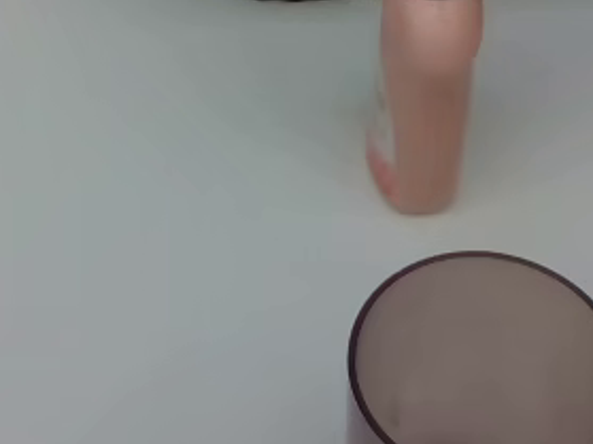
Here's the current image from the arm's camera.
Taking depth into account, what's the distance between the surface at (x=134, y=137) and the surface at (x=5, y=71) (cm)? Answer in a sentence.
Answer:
They're about 6.4 centimetres apart.
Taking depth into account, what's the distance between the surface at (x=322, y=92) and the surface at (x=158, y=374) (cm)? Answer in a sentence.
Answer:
They're about 14.2 centimetres apart.
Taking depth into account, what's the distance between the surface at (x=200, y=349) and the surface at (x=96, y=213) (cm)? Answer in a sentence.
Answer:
They're about 7.1 centimetres apart.
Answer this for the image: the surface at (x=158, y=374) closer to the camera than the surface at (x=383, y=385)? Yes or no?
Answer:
no
